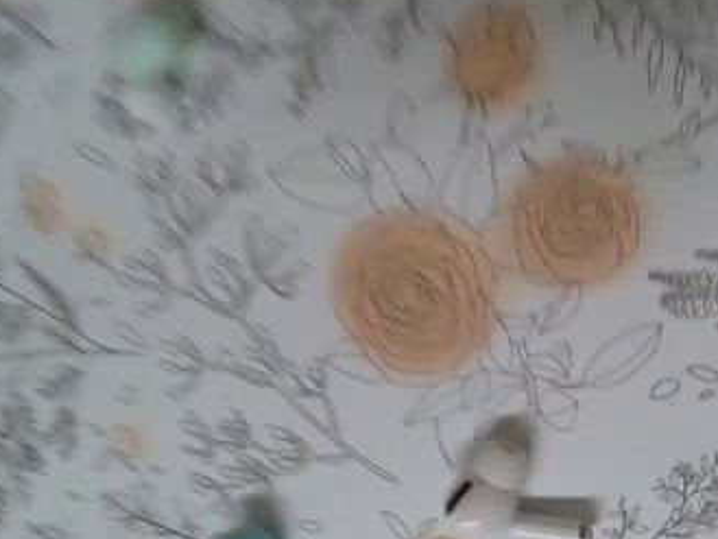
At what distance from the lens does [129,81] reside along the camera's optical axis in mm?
215

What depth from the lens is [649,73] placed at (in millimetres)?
165

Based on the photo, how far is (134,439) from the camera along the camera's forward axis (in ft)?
0.78

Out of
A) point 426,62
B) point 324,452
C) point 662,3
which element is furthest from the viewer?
point 324,452

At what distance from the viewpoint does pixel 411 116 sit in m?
0.19

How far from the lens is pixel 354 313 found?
0.20 m

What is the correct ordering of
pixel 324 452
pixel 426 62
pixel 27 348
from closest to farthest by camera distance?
pixel 426 62 → pixel 324 452 → pixel 27 348

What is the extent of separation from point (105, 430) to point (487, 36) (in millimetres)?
149

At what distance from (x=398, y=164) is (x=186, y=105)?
5.7 centimetres

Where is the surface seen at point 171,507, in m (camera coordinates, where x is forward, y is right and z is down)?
(0.237, -0.051, 0.065)

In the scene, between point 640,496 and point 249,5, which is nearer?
point 640,496

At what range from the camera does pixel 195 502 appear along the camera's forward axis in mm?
233

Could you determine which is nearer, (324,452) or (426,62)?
(426,62)

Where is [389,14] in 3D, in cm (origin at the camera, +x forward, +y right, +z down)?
(18.6, 0.7, -5.5)

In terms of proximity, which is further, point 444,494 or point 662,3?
point 444,494

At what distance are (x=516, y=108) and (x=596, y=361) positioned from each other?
56 millimetres

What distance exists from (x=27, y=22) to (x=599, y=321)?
0.532 ft

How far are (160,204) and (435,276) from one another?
7.5cm

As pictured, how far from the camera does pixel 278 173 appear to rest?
20.5 cm

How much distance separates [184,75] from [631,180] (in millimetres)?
108

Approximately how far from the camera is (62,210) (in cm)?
23.4

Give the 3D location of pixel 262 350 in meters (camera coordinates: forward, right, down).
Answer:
(0.215, -0.023, 0.020)

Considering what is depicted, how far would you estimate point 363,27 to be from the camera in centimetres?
18.9
